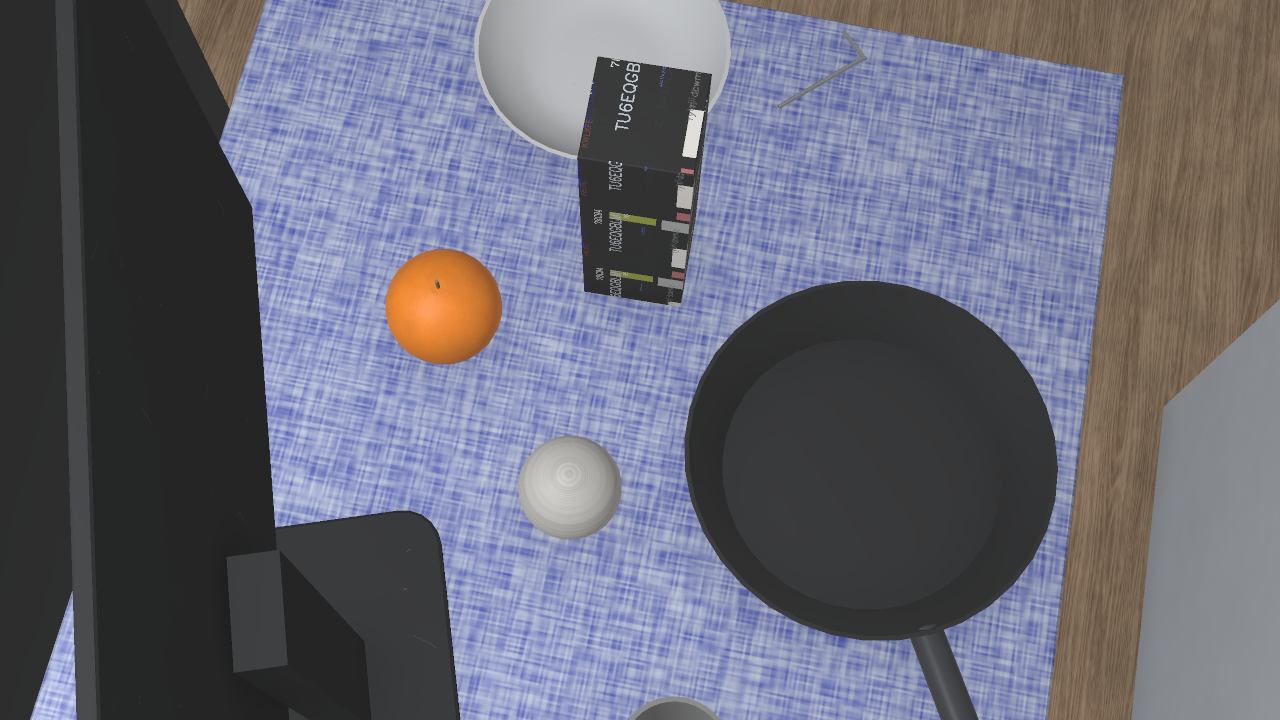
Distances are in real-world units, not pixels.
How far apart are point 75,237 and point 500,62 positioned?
0.587 metres

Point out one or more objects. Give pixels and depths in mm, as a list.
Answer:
- bowl [563,48]: 1161 mm
- box [640,178]: 919 mm

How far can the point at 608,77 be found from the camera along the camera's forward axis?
92.4 centimetres

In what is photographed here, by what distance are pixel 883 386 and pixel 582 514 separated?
0.232 meters

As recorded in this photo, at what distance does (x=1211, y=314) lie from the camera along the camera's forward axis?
183.5 centimetres

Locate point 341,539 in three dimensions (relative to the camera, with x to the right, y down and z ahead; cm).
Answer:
(-19.4, 11.7, 103.3)

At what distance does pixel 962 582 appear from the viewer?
102.7 centimetres

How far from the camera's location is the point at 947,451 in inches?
41.92

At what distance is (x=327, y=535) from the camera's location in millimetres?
1034

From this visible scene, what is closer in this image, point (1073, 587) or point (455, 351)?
point (455, 351)

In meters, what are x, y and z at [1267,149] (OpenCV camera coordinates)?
(0.751, -0.252, 1.906)

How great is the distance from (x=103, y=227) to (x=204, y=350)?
0.162m

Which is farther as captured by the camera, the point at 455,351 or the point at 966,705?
the point at 455,351

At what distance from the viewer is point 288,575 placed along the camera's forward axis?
0.772 meters

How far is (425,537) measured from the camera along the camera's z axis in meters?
1.035

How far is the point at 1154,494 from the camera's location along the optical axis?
5.785 feet

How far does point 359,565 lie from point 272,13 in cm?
42.3

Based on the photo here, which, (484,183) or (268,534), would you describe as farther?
(484,183)
